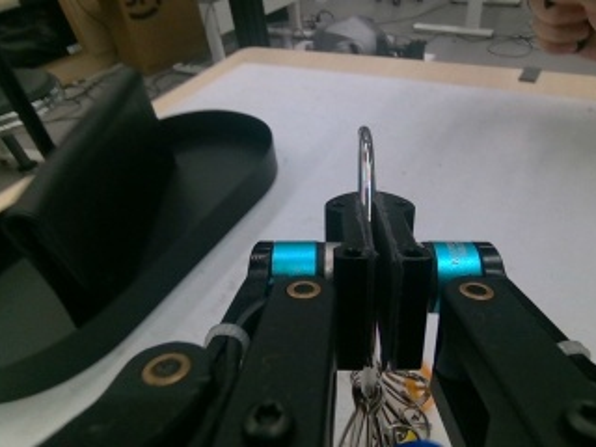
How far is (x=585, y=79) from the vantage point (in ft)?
1.539

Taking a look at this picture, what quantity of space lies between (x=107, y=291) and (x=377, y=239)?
8.43 inches

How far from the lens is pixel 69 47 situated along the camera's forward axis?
98.15 inches

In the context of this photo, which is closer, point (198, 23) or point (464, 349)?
point (464, 349)

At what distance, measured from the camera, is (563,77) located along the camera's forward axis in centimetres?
47.8

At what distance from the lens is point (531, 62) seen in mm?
1992

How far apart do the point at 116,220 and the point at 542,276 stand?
0.280m

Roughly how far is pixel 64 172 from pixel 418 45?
186.0 centimetres

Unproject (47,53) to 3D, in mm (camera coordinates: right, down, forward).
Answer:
(-1431, -980, 2427)

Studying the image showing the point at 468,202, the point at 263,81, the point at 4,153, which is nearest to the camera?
the point at 468,202

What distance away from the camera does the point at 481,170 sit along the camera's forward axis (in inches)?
13.06

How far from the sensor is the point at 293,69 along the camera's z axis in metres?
0.554

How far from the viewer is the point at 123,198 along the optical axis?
29.2 centimetres

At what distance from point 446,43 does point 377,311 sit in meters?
2.618

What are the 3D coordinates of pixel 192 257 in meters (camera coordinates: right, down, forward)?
(-0.072, 0.024, 0.285)

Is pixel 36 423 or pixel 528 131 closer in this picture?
pixel 36 423

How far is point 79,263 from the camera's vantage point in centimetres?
23.2

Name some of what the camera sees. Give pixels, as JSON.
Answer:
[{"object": "metal key ring", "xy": [364, 172]}]
